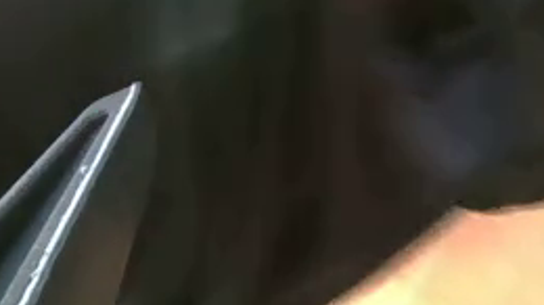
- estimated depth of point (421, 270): 139 cm
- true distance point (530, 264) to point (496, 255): 8 cm
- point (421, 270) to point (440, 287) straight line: 5 cm
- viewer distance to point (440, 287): 139 cm
